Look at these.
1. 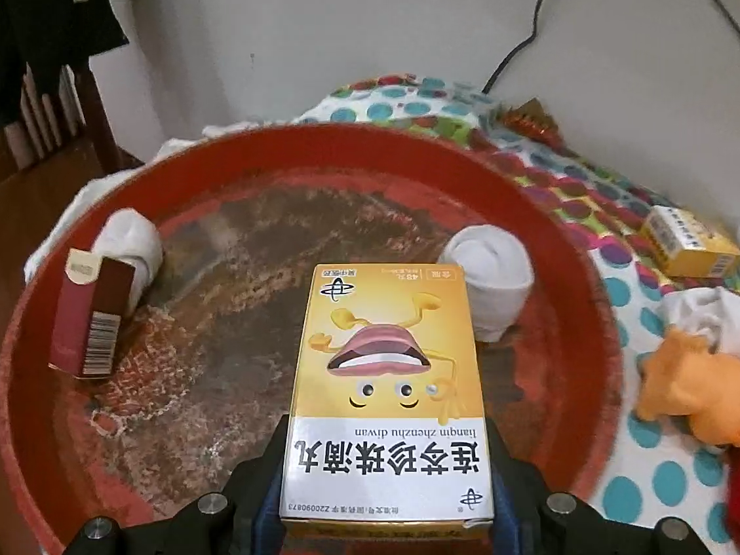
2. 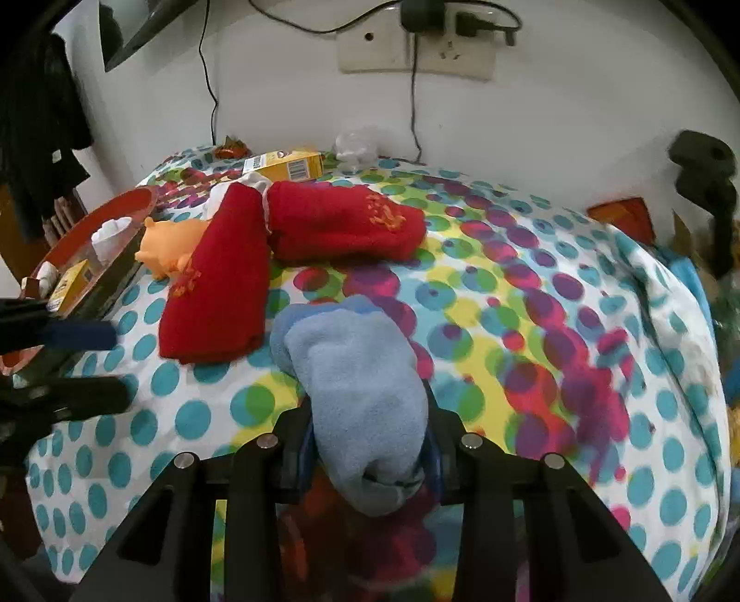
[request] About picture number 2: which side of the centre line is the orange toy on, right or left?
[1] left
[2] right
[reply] [1]
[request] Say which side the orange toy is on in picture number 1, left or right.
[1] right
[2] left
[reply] [1]
